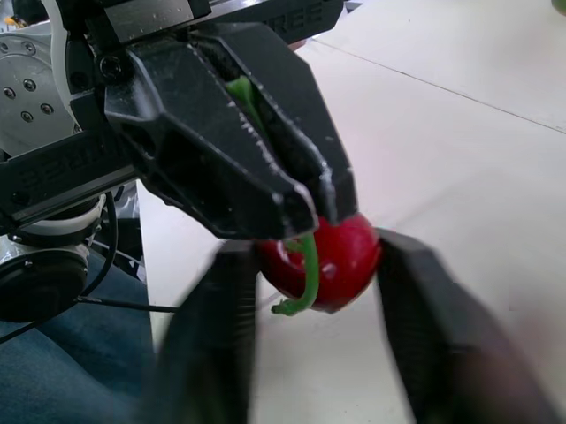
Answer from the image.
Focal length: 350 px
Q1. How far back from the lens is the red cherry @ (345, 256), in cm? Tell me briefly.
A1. From where the picture was taken, the red cherry @ (345, 256) is about 8 centimetres away.

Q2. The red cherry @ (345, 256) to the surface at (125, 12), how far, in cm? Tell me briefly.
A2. The distance separating the red cherry @ (345, 256) and the surface at (125, 12) is roughly 7 centimetres.

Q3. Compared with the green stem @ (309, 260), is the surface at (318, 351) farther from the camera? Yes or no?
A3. yes

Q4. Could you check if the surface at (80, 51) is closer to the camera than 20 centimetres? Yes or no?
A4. yes

